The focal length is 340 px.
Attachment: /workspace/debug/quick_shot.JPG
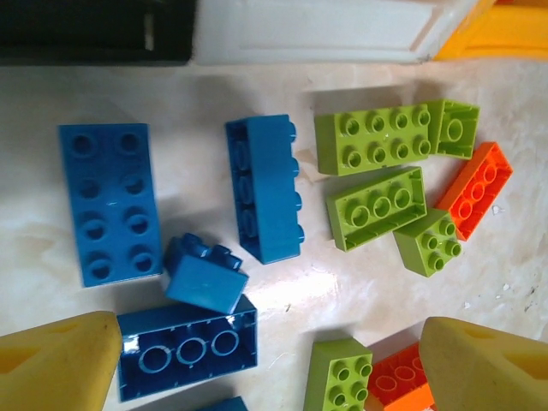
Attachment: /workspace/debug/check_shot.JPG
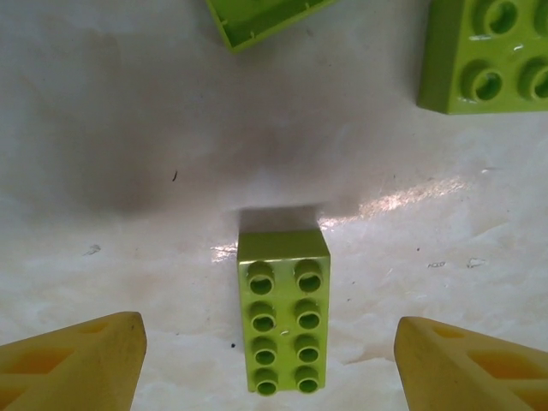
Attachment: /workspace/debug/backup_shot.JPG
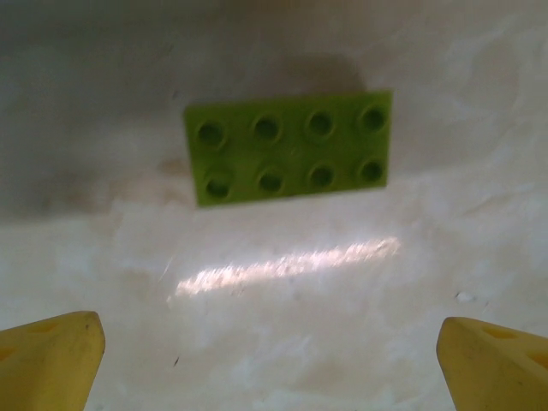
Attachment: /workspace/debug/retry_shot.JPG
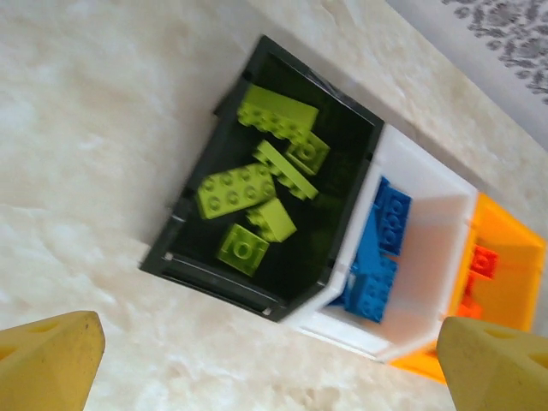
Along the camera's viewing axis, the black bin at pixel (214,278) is 9.8 in out.
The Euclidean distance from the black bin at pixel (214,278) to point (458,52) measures 16.1 in.
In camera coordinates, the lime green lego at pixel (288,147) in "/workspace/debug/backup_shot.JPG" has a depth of 4.0 in.
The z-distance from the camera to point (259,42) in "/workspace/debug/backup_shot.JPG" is 4.3 in.
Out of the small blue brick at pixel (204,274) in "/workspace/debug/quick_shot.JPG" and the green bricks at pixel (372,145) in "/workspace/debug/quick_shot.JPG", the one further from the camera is the green bricks.
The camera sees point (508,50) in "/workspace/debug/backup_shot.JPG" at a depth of 4.7 in.
